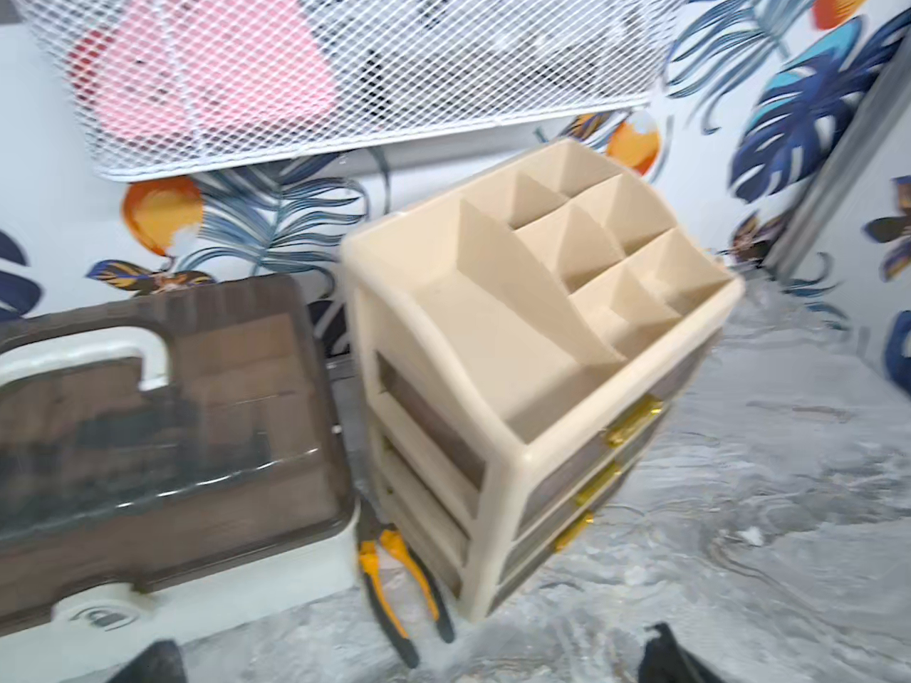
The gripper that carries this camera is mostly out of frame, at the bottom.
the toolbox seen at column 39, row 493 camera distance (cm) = 26.6
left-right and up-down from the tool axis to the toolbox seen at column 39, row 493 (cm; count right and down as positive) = [-21.1, 7.6]
